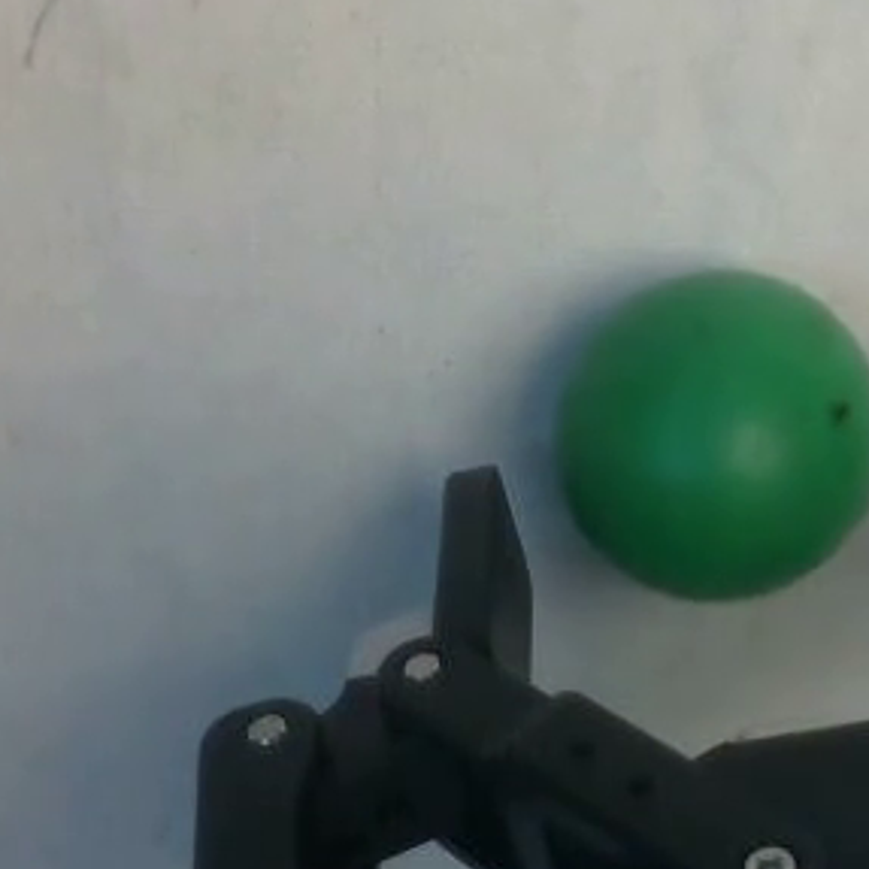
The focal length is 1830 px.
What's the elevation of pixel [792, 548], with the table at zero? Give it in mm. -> 35
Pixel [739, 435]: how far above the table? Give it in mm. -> 35
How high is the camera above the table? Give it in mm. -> 235
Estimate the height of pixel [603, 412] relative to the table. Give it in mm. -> 27
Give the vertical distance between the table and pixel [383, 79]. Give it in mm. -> 0
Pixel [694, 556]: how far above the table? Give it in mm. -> 36
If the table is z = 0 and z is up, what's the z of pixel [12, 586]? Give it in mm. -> 0
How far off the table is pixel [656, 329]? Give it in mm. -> 22
